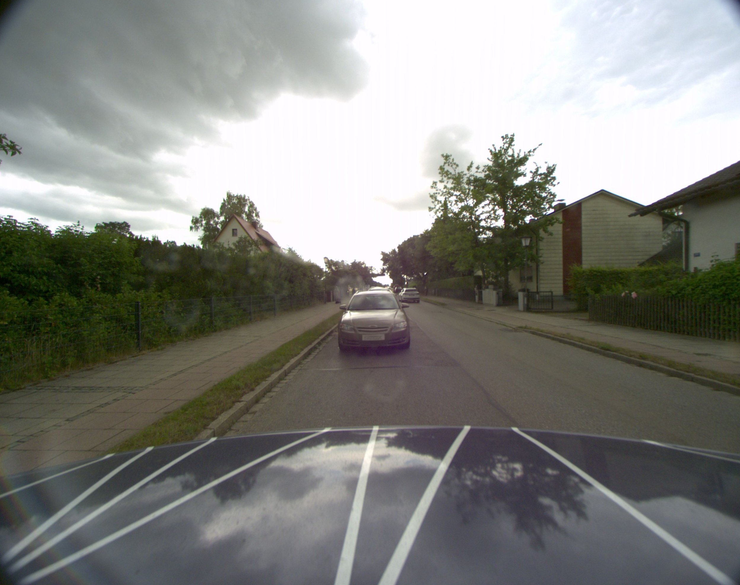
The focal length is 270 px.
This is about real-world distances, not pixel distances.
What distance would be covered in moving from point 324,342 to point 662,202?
1583 cm

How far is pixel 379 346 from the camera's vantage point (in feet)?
18.8

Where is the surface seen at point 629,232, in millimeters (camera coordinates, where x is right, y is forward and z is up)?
(20269, 20527, 4672)

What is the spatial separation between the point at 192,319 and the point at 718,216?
1830cm

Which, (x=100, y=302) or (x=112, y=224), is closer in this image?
(x=100, y=302)

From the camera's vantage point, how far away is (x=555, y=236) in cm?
2095

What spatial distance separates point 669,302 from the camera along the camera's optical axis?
7.26 m

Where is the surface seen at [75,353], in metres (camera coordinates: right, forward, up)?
(-5.06, 4.79, -1.05)

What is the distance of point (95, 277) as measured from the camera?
631 centimetres

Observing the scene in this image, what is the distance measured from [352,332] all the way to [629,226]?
85.2 feet

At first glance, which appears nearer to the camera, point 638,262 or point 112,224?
point 638,262

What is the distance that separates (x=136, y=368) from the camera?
17.5ft

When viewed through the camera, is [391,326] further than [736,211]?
No

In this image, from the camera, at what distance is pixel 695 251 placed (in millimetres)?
10439

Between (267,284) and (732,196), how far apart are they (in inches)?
729

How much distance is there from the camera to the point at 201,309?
8.10 meters

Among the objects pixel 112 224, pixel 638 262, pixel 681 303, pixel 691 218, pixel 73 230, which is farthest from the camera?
pixel 112 224

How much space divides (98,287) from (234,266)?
4.75 meters

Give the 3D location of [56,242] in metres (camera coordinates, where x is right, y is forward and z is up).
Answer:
(-7.12, 6.33, 1.14)

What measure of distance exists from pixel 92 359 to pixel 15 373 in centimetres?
93

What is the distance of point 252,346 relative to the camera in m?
7.41

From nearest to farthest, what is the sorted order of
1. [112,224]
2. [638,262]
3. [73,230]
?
[73,230]
[638,262]
[112,224]

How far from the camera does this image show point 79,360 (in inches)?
190
